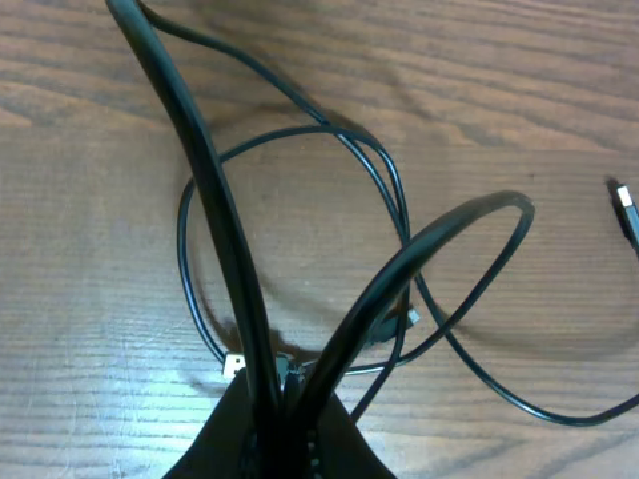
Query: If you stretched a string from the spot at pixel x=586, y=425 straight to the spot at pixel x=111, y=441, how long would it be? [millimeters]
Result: Approximately 285 mm.
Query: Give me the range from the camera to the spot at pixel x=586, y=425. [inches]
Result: Around 11.2 in.
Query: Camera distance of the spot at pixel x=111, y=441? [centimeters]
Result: I'd estimate 21.9 cm.
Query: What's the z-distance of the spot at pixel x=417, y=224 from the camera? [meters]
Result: Roughly 0.259 m from the viewpoint.
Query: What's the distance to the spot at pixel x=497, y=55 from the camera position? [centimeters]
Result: Estimated at 27.1 cm.
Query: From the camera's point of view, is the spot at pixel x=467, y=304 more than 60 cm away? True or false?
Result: False.
